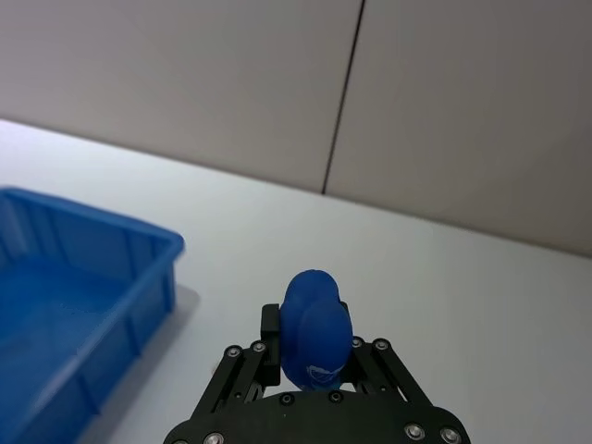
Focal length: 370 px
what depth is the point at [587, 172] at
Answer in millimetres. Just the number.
432
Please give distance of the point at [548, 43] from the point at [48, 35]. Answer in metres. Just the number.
0.624
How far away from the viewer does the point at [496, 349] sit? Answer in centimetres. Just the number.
34.3
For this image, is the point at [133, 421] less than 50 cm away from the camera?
yes
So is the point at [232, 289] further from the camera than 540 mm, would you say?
no
